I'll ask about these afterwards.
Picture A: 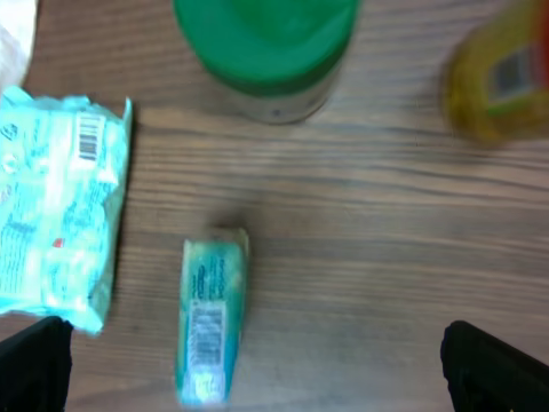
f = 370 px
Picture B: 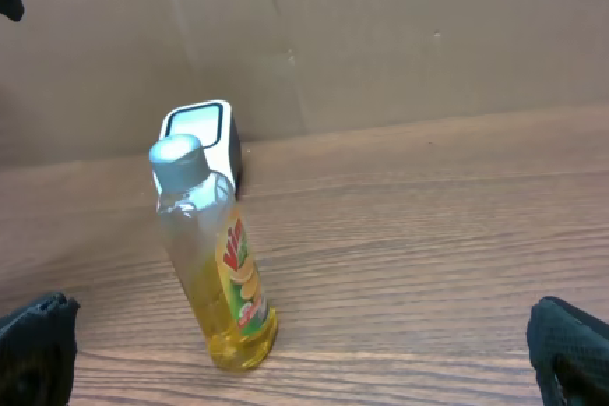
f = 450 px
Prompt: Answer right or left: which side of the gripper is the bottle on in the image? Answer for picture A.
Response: right

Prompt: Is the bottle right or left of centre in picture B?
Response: left

